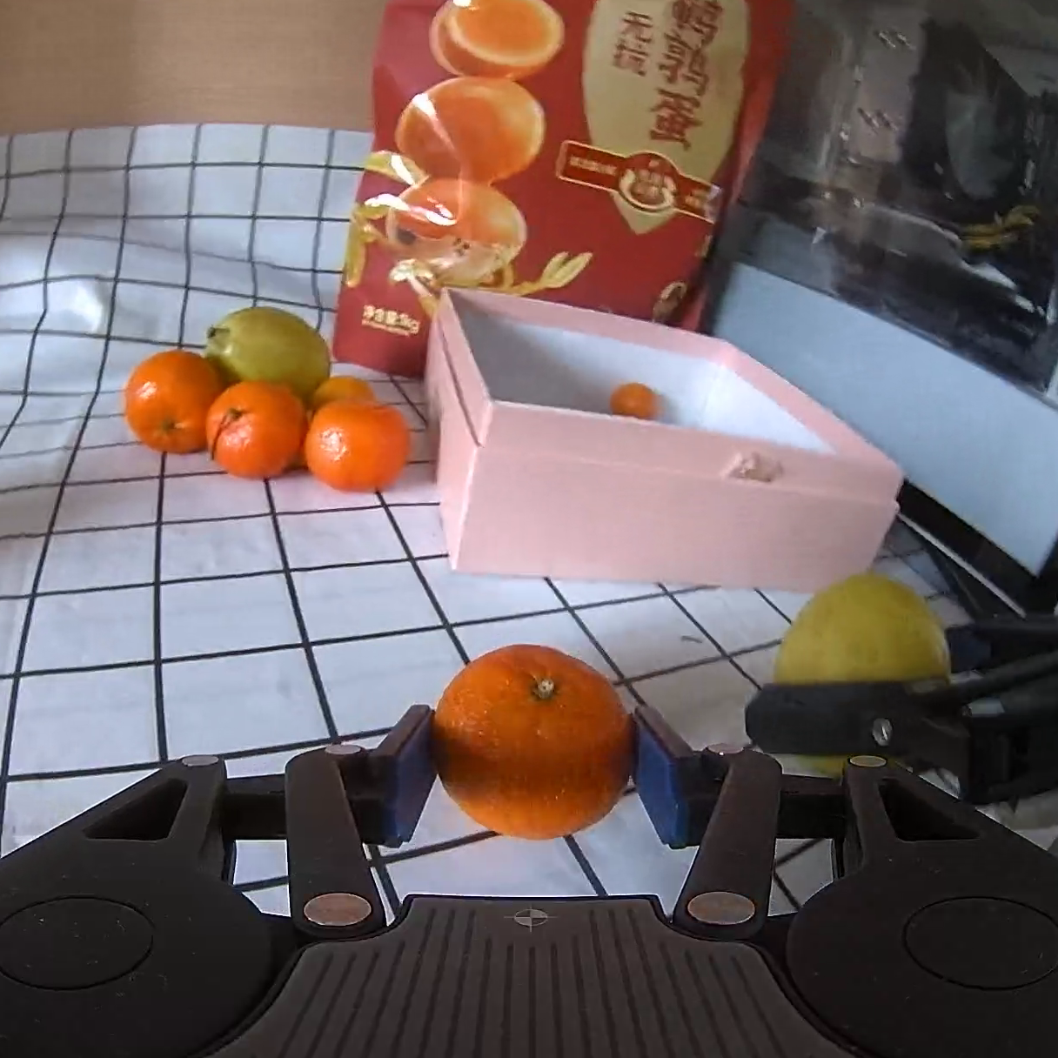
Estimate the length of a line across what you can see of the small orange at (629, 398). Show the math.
Actual size ≈ 3.5 cm
Endpoints: (610, 395), (662, 405)
Size in pixels = √((662 - 610)² + (405 - 395)²) = 53 px
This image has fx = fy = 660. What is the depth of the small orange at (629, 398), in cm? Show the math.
Distance from the camera = focal length × actual size / size in pixels = 660 × 3.5 / 53 = 43.6 cm
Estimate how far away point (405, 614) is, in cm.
21.7
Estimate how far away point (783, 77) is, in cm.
37.4
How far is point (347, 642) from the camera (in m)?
0.199
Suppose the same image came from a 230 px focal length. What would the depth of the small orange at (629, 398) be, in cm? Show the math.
Distance from the camera = focal length × actual size / size in pixels = 230 × 3.5 / 53 = 15.2 cm
